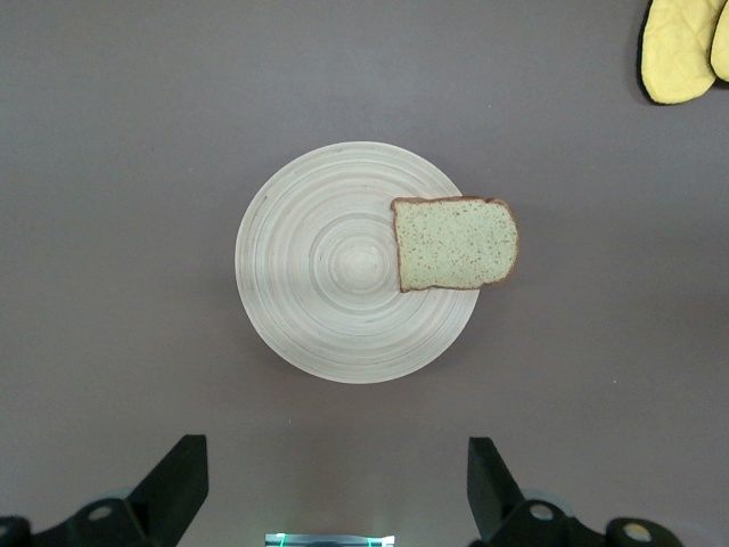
Question: How far away from the viewer does pixel column 314, row 475 sit?
(A) 37.0 cm
(B) 64.1 cm
(C) 21.4 cm
(D) 12.3 cm
Answer: B

Question: Any idea how far pixel column 150, row 56 is from pixel column 179, row 484?
(A) 53.3 cm
(B) 101.6 cm
Answer: A

Question: Pixel column 314, row 475 is how far from pixel column 276, row 398?
(A) 13.4 cm
(B) 33.1 cm
(C) 21.1 cm
Answer: A

Question: Which is nearer to the camera, would you say: pixel column 179, row 484 or pixel column 230, row 282?
(A) pixel column 230, row 282
(B) pixel column 179, row 484
Answer: B

Question: Distance between pixel column 450, row 291 and pixel column 551, row 394 please
(A) 22.6 cm
(B) 44.1 cm
Answer: A

